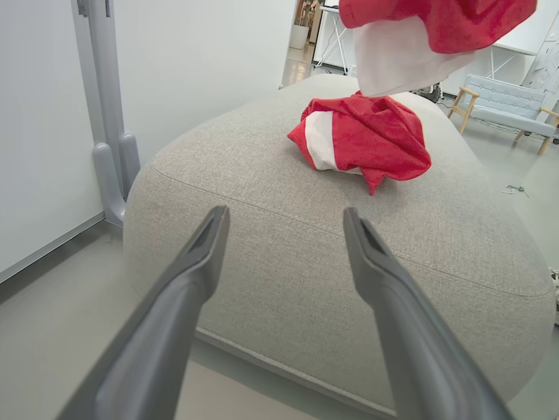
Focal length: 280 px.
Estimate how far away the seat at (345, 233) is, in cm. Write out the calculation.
Actual size ≈ 50.3 cm
Edges: (157, 154), (554, 322)
Size in pixels = √((554 − 157)² + (322 − 154)²) = 431 px
Depth = focal length × actual size ÷ size in pixels = 280 × 50.3 ÷ 431 = 32.7 cm
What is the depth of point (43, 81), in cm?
43.0
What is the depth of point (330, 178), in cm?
35.0
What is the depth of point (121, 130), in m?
0.61
